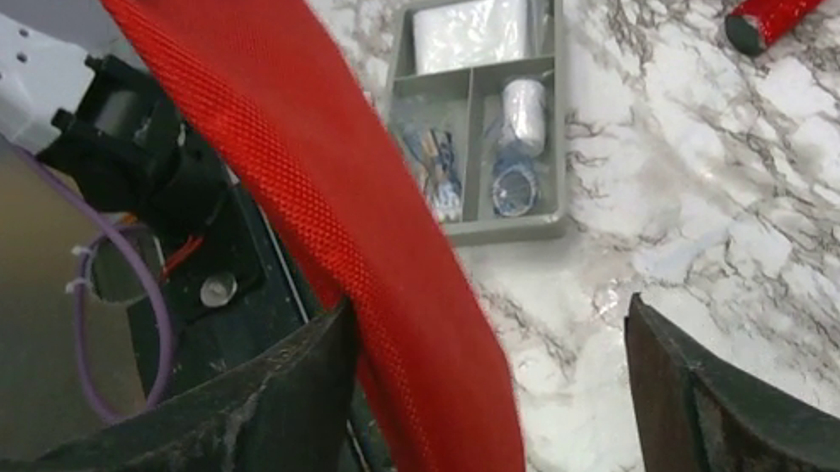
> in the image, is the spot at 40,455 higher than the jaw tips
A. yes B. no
B
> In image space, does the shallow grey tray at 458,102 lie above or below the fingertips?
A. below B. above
B
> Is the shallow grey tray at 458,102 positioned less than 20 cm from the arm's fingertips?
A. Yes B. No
B
